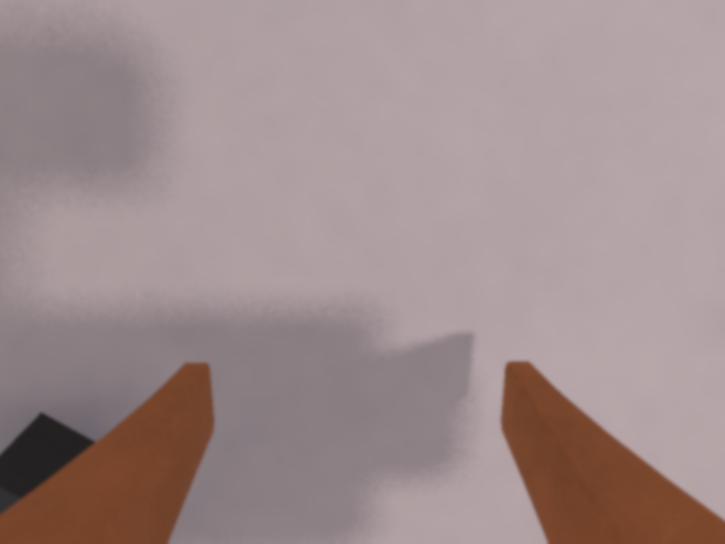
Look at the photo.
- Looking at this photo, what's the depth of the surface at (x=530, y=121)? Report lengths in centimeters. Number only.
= 12.9
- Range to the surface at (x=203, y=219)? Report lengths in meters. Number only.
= 0.138
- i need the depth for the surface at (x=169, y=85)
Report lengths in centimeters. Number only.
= 12.8
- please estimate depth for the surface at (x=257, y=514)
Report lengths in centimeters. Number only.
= 16.6
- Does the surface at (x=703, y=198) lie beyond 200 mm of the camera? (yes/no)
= No
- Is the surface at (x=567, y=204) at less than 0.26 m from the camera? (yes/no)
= Yes
